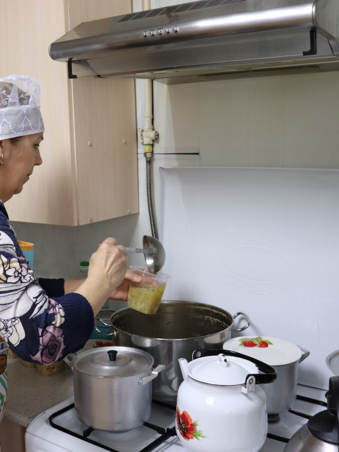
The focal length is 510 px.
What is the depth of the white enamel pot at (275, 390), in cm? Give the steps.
Endpoints: (229, 339), (278, 420)
True size ≈ 21.7 cm
Apparent size = √((278 − 229)² + (420 − 339)²) = 95 px
Distance from the camera = focal length × true size ÷ apparent size = 510 × 21.7 ÷ 95 = 116.5 cm
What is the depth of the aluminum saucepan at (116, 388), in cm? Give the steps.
Endpoints: (70, 366), (165, 366)
True size ≈ 21.1 cm
Apparent size = 165 − 70 = 95 px
Distance from the camera = focal length × true size ÷ apparent size = 510 × 21.1 ÷ 95 = 113.3 cm
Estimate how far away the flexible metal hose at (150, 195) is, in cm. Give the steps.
Endpoints: (147, 152), (154, 238)
True size ≈ 27.7 cm
Apparent size = √((154 − 147)² + (238 − 152)²) = 86 px
Distance from the camera = focal length × true size ÷ apparent size = 510 × 27.7 ÷ 86 = 164.3 cm
